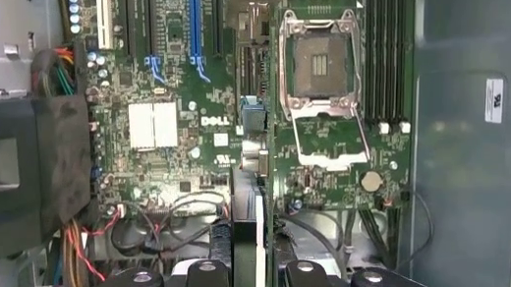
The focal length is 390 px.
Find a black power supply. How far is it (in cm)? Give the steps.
Location: (4, 163)
Endpoints: (3, 91), (3, 257)
Size in the image = 257 - 91 = 166 px
True size ~ 10.5 cm
Depth = focal length * true size / size in the image = 390 * 10.5 / 166 = 24.7 cm
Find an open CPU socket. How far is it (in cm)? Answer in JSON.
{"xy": [320, 64], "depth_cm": 36.4}
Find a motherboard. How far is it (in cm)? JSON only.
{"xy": [173, 76], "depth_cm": 36.2}
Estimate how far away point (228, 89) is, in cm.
36.5
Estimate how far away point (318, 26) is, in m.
0.36
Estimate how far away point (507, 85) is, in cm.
24.8
